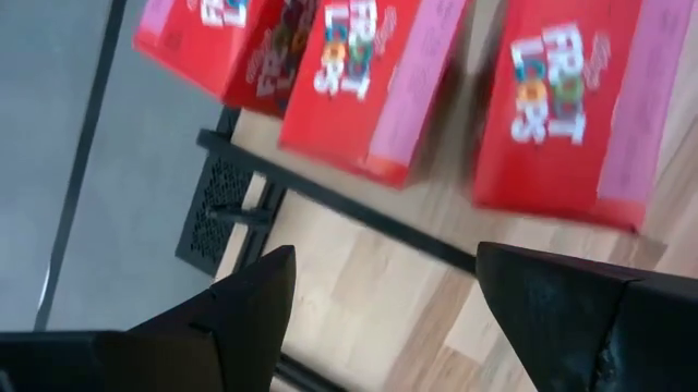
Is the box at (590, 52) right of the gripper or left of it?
Right, I think.
